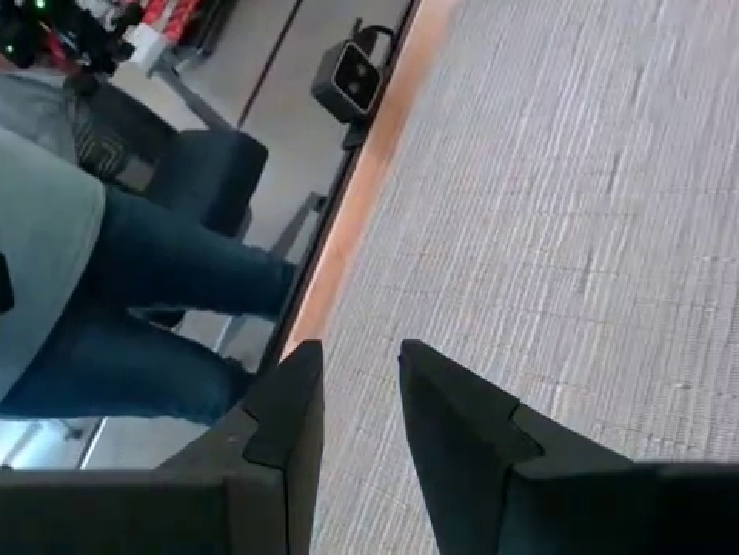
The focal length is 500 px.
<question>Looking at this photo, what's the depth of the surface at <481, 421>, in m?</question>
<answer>0.072 m</answer>
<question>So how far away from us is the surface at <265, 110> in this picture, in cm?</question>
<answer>222.8 cm</answer>
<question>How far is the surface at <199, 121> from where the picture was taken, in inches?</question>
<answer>51.9 in</answer>
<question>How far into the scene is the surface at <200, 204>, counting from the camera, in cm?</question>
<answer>106.8 cm</answer>
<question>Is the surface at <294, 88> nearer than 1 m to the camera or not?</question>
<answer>no</answer>
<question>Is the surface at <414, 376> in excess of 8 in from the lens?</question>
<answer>no</answer>
